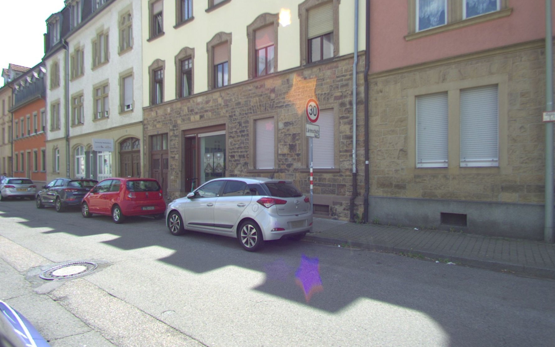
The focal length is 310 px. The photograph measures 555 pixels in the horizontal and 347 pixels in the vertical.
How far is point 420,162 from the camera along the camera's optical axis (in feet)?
26.9

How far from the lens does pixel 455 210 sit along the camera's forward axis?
747 centimetres

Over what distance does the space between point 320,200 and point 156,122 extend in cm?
998

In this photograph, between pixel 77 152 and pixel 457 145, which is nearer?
pixel 457 145

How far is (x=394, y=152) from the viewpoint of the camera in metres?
8.36

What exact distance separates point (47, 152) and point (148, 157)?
50.6 ft

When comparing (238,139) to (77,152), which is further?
(77,152)

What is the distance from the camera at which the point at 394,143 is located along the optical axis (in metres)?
8.35

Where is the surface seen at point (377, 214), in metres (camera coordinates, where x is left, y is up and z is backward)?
(-2.73, -1.08, -8.58)

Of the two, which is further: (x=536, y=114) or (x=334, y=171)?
(x=334, y=171)

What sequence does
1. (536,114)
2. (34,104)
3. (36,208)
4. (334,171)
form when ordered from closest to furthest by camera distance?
(536,114), (334,171), (36,208), (34,104)

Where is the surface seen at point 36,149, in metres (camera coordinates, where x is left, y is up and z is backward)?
(22.04, 2.13, -27.68)

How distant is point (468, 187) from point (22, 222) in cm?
1345

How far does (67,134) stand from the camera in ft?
74.1

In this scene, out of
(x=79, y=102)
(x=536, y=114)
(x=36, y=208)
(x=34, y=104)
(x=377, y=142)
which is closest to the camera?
(x=536, y=114)

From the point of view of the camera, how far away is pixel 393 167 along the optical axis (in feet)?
27.4

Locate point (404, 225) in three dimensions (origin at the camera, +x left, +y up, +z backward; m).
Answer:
(-3.29, -1.30, -8.13)

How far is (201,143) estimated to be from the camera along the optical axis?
45.8 feet

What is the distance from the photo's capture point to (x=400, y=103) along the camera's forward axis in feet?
26.9

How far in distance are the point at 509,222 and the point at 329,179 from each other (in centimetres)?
443

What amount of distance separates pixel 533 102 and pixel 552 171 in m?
1.44

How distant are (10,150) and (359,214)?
4040 centimetres

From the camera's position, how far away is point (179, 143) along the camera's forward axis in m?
14.2
